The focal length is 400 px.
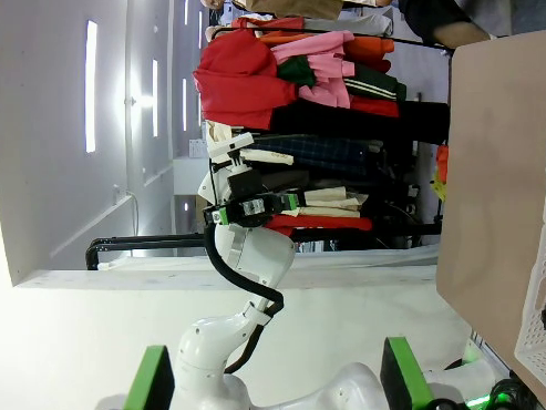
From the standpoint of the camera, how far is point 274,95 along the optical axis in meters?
1.660

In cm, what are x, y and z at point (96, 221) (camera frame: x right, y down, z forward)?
(-142.0, 11.3, 304.2)

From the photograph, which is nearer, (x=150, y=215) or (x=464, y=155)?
(x=464, y=155)

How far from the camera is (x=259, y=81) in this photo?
5.400 feet

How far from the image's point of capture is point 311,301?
1919mm

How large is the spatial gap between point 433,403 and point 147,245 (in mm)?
2110

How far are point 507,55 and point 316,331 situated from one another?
5.340 ft

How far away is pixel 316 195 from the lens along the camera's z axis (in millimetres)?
1936

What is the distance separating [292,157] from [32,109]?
1549 millimetres

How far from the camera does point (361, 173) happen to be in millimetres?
1878

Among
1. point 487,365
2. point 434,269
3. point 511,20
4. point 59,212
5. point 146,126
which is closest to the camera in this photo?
point 487,365

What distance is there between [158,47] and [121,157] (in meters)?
1.916

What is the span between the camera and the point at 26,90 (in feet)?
6.309

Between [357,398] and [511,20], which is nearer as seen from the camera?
[357,398]

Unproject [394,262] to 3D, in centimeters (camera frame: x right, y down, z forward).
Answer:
(70.2, 32.2, 223.2)

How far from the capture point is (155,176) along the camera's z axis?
188.97 inches

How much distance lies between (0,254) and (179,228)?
3946 mm

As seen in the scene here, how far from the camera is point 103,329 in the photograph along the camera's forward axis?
1.831 metres

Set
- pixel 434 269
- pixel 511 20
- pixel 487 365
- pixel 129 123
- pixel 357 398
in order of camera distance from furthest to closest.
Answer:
pixel 129 123, pixel 434 269, pixel 511 20, pixel 487 365, pixel 357 398

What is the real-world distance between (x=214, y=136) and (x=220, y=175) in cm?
122.5

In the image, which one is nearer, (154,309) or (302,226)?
(154,309)

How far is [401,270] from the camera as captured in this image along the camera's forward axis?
210.7 centimetres

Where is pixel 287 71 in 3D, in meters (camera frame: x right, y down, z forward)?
(0.061, -0.567, 1.649)
